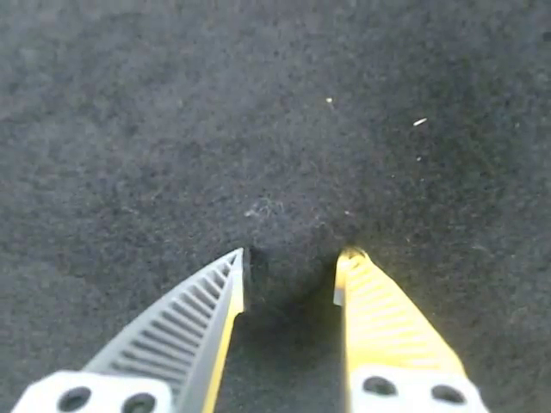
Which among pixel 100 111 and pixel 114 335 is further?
pixel 114 335

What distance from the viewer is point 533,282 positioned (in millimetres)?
120

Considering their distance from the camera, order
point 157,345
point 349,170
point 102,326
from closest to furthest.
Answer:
1. point 157,345
2. point 349,170
3. point 102,326

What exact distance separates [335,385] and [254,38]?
0.115 meters

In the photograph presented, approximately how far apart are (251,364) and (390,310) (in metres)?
0.060

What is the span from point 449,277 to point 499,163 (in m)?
0.037

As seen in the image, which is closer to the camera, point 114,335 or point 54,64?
point 54,64

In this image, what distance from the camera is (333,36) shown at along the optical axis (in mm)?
91

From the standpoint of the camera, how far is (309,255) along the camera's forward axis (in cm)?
11.5

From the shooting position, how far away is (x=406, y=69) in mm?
94

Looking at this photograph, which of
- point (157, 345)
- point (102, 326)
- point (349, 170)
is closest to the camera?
point (157, 345)

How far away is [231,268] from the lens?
0.352 ft

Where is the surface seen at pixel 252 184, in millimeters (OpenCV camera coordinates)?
(-4, -5, 106)

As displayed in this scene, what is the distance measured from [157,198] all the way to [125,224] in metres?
0.013

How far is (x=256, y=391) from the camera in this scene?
5.47 inches

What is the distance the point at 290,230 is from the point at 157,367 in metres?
0.051

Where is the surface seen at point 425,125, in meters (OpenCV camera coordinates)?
(0.041, -0.019, 0.100)

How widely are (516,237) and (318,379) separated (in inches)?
3.06

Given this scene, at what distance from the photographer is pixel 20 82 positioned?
0.094 m

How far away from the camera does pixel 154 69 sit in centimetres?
9.4

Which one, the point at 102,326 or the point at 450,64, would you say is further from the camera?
the point at 102,326

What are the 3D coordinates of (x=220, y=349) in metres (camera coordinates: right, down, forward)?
(-0.010, 0.034, 0.091)

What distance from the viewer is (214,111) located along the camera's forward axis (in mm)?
98
